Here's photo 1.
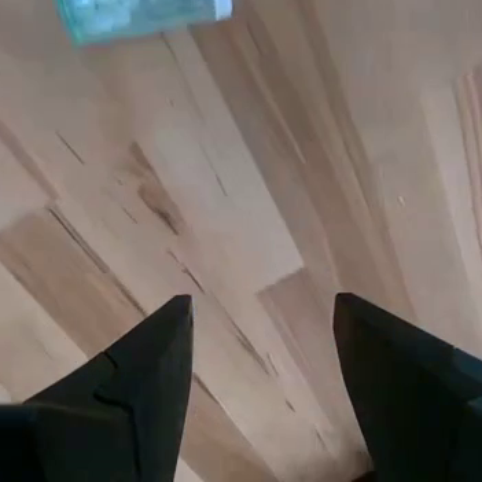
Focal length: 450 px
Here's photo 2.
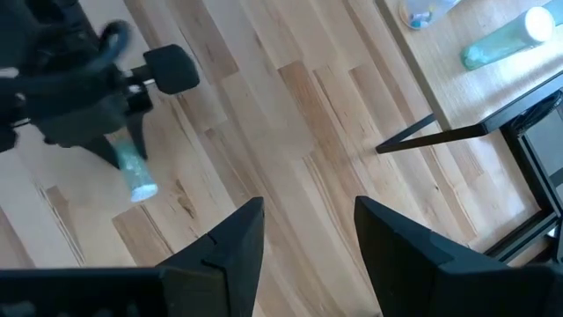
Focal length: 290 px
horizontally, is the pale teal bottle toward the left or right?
Right.
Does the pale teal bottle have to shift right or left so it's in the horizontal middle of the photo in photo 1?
Right.
